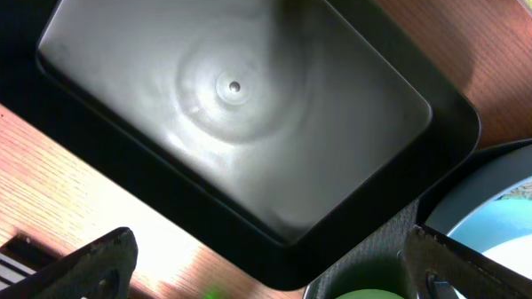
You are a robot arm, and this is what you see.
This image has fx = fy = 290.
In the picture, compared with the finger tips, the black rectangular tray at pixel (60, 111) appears higher.
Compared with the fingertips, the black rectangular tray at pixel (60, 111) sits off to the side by 15cm to the left.
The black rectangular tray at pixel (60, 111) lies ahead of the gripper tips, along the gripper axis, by 12cm.
